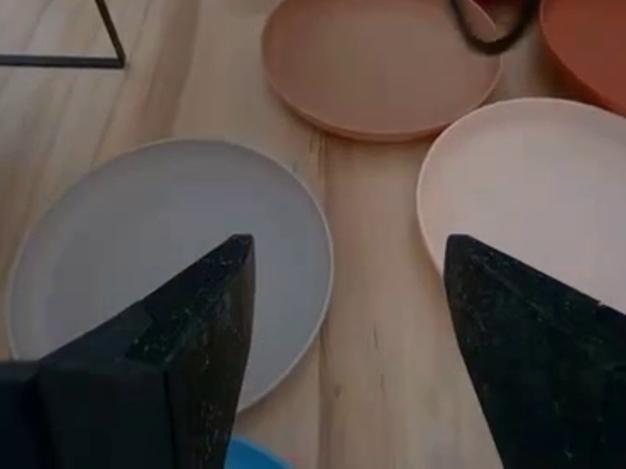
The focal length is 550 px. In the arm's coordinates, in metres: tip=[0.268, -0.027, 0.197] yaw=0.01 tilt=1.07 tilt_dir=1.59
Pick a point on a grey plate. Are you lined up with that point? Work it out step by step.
Grey plate: pixel (180, 195)
Going straight down, the gripper lands: below the picture
Error right in the picture ≈ -0.099 m
Error up in the picture ≈ 0.168 m
Picture right, in the arm's axes = (cos(yaw), sin(yaw)) = (cos(0.01), sin(0.01)) = (1.000, 0.010)
Picture up, in the arm's axes = (-sin(yaw), cos(yaw)) = (-0.010, 1.000)
Move = error right × picture right + error up × picture up = -0.099 × (1.000, 0.010) + 0.168 × (-0.010, 1.000) = (-0.101, 0.167) m
New position = tip + move = (0.268, -0.027) + (-0.101, 0.167) = (0.167, 0.140) m
Distance to move = √((-0.101)² + 0.167²) = 0.195 m
Lined up (within 0.02 m)? 0.195 ≥ 0.02, so no
